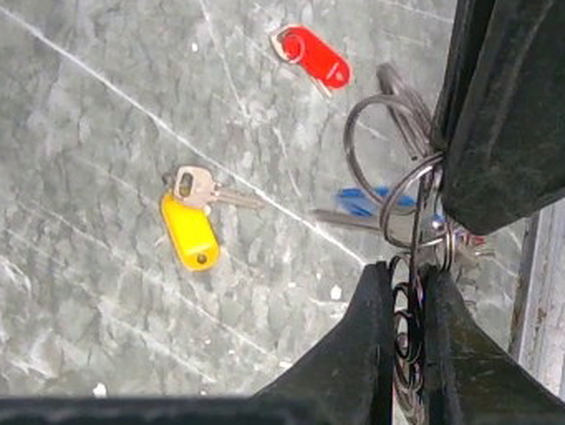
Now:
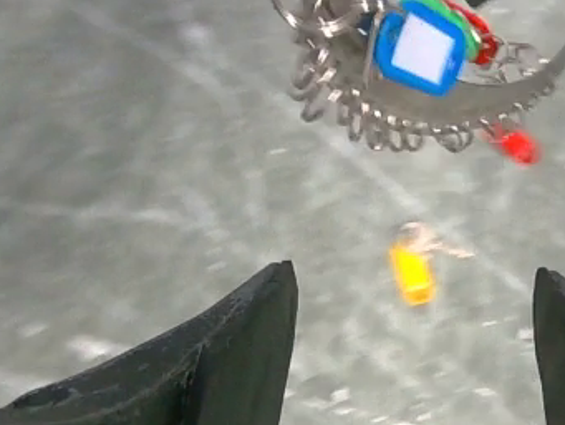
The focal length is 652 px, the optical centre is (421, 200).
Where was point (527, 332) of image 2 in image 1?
[341, 289]
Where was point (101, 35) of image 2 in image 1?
out of view
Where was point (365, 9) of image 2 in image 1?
moved
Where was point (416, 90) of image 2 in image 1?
moved
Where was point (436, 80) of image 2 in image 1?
moved
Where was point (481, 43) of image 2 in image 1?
moved
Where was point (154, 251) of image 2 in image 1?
out of view
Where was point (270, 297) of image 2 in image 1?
on the gripper
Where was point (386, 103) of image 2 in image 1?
moved
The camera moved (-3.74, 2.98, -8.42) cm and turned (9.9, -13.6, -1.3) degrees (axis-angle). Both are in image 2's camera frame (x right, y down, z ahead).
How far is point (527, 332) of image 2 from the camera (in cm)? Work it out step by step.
Same point in image 1: (341, 289)
Lens distortion: small
Without the rotation = (341, 289) rotated by (-9.9, 13.6, 1.3) degrees = (493, 408)
Shift in y = 408 - 332 = 76 px
Pixels from centre = 408 - 200 = 208 px
Depth = (focal length * move down - pixels from centre * move ahead) / shift = (652 * 2.98 - 208 * (-8.42)) / 76 = (1942.96 - (-1751.36)) / 76 = 3694.32 / 76 = 48.6 cm
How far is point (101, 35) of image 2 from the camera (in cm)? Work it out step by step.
Same point in image 1: out of view, so can't triangulate
Depth by eye ≈ 46.8 cm
